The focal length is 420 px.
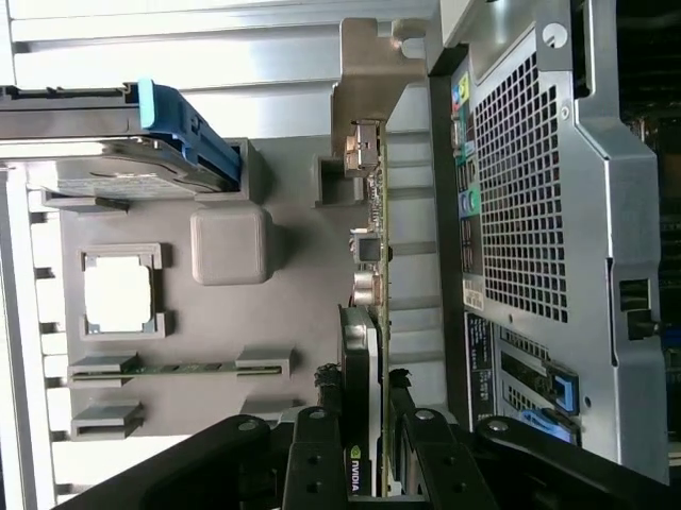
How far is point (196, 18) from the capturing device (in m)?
0.294

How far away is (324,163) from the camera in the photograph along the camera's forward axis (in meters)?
0.261

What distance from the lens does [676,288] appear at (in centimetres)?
28.5

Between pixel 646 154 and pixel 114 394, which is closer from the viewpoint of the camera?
pixel 646 154

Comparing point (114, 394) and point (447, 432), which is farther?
point (114, 394)

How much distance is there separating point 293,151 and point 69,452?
0.275m

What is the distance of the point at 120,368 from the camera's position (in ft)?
0.892

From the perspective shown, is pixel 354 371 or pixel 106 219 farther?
pixel 106 219

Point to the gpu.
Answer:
(375, 266)

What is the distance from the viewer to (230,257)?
0.506ft

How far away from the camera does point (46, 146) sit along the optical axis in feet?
0.477

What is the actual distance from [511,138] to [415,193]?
0.104 m

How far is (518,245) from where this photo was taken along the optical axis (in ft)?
0.653

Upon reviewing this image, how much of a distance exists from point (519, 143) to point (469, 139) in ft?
0.207

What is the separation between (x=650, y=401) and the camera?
0.135 m

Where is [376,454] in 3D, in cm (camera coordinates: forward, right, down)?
(13.2, 1.2, 6.1)

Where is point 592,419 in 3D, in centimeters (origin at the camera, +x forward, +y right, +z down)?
(14.8, 9.1, 5.7)

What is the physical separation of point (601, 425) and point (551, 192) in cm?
8.7
